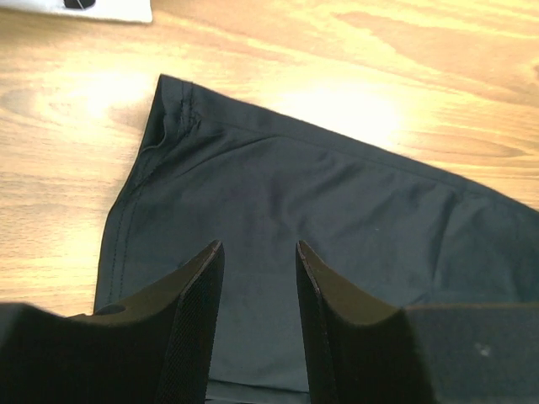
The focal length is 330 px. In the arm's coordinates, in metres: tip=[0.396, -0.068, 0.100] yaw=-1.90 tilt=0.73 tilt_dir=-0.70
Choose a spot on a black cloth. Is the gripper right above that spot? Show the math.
Black cloth: at (246, 176)
Where the gripper would land: (225, 211)
Offset right in the picture ~ 0.014 m
Offset up in the picture ~ 0.023 m
Picture right, in the arm's axes = (cos(yaw), sin(yaw)) = (cos(-1.90), sin(-1.90)) = (-0.323, -0.946)
Picture up, in the arm's axes = (-sin(yaw), cos(yaw)) = (0.946, -0.323)
Move = offset right * picture right + offset up * picture up = 0.014 * (-0.323, -0.946) + 0.023 * (0.946, -0.323) = (0.017, -0.021) m
Target = tip + move = (0.396, -0.068) + (0.017, -0.021) = (0.413, -0.089) m
Length of the move = sqrt(0.017**2 + (-0.021)**2) = 0.027 m
Lined up (within 0.02 m)? 0.027 >= 0.02, so no
